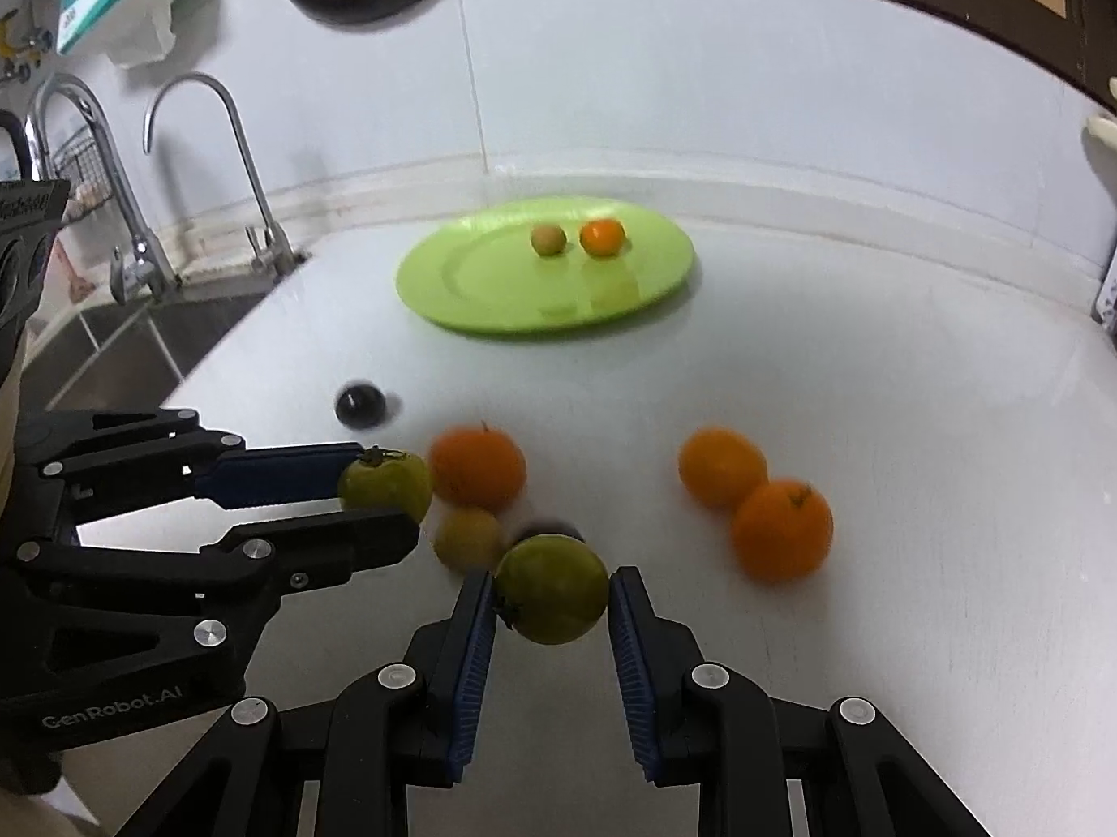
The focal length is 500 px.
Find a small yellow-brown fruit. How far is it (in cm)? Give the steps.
Pixel: (468, 539)
Endpoints: (432, 544), (504, 537)
Span in the image = √((504 − 432)² + (544 − 537)²) = 72 px
True span ≈ 2.8 cm
Depth = focal length × true span ÷ span in the image = 500 × 2.8 ÷ 72 = 19.4 cm
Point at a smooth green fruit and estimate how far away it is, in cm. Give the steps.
Pixel: (551, 588)
Endpoints: (506, 624), (591, 549)
Span in the image = √((591 − 506)² + (624 − 549)²) = 113 px
True span ≈ 2.7 cm
Depth = focal length × true span ÷ span in the image = 500 × 2.7 ÷ 113 = 11.9 cm
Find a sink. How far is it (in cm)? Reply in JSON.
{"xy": [139, 320], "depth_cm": 51.7}
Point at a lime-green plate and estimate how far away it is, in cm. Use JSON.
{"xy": [464, 280], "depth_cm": 35.5}
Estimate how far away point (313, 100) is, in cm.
40.2
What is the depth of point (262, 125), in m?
0.427
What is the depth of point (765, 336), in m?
0.285
